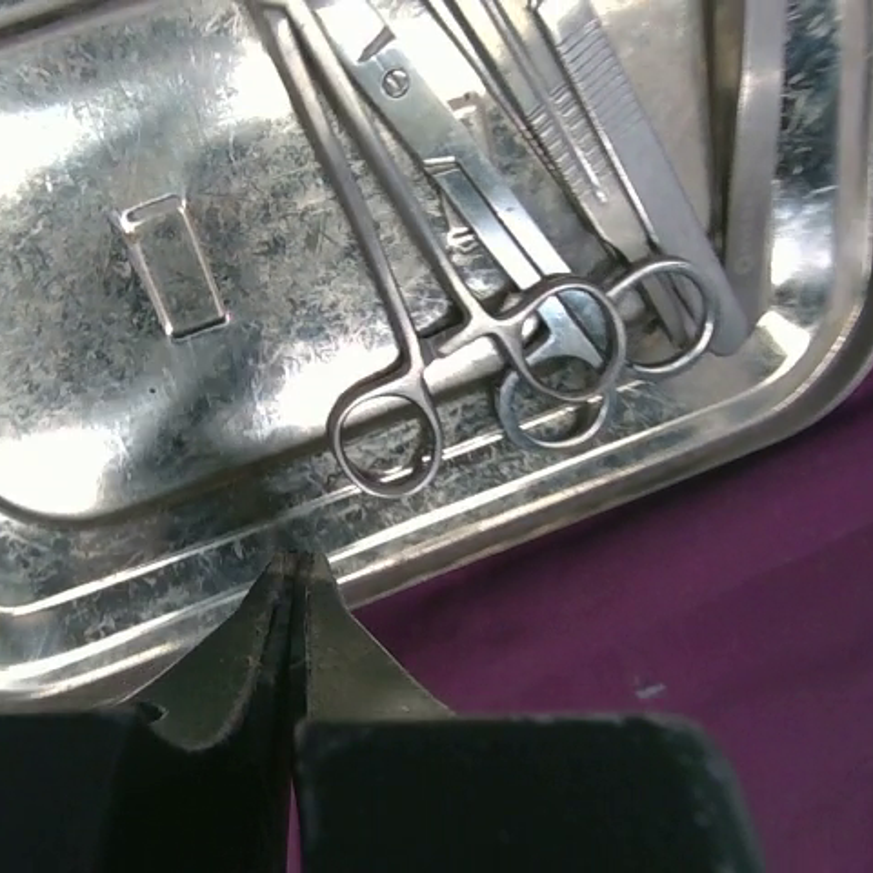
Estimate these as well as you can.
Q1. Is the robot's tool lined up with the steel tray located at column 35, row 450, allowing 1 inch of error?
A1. No.

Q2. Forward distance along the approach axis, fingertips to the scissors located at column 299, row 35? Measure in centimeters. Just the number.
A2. 6

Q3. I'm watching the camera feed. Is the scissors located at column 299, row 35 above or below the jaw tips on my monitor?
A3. Above.

